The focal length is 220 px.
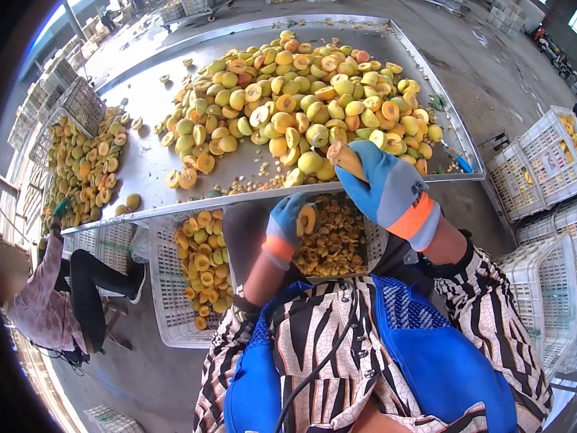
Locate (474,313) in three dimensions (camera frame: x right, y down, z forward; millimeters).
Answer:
(257, 142, 208)

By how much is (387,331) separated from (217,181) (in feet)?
1.928

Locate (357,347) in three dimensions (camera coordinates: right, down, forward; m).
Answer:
(0.078, 0.161, 0.227)

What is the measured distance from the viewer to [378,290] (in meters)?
0.308

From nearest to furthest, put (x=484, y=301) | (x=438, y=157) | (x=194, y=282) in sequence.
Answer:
(x=484, y=301), (x=438, y=157), (x=194, y=282)

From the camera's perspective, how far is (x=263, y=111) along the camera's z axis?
57.1 cm

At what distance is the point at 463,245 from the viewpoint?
22.6 cm

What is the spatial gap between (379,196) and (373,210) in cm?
2.2

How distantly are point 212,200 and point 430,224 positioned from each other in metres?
0.507

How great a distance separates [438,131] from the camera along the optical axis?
1.873ft

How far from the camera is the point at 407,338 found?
0.209 metres

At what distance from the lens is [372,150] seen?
0.712ft

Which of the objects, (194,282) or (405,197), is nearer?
(405,197)

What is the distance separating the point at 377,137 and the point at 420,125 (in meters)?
0.210

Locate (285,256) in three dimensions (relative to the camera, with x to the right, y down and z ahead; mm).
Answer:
(-6, 72, 401)

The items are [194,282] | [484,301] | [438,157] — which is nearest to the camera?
[484,301]

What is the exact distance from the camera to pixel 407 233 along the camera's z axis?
0.231 metres

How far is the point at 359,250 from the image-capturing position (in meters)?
0.908

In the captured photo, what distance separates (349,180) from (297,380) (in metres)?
0.230

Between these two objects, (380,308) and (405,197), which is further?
(380,308)

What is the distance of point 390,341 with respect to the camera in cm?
21.1

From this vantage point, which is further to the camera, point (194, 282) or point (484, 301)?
point (194, 282)

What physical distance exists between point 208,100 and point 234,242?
488 mm
